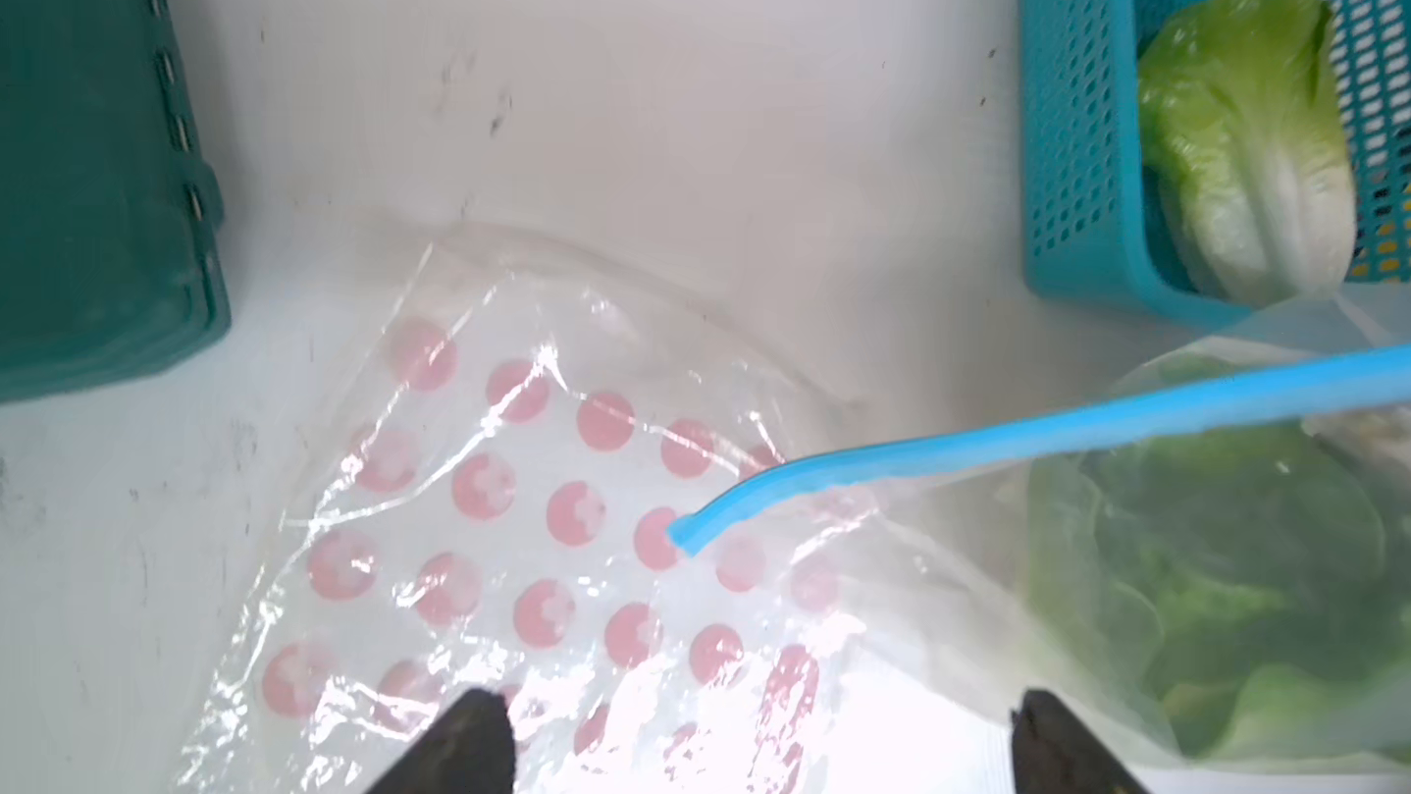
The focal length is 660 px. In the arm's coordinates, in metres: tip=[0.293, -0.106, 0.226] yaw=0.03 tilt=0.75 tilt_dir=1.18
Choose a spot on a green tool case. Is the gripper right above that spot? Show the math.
Green tool case: pixel (21, 196)
Spot straight below the gripper: (591, 573)
Offset right in the image: about -0.182 m
Offset up in the image: about 0.115 m
Image right, in the arm's axes = (cos(yaw), sin(yaw)) = (cos(0.03), sin(0.03)) = (1.000, 0.030)
Image up, in the arm's axes = (-sin(yaw), cos(yaw)) = (-0.030, 1.000)
Move = offset right * image right + offset up * image up = -0.182 * (1.000, 0.030) + 0.115 * (-0.030, 1.000) = (-0.185, 0.110) m
Goal = tip + move = (0.293, -0.106) + (-0.185, 0.110) = (0.108, 0.004) m
Length of the move = sqrt((-0.185)^2 + 0.110^2) = 0.215 m
Lined up (within 0.02 m)? 0.215 >= 0.02, so no
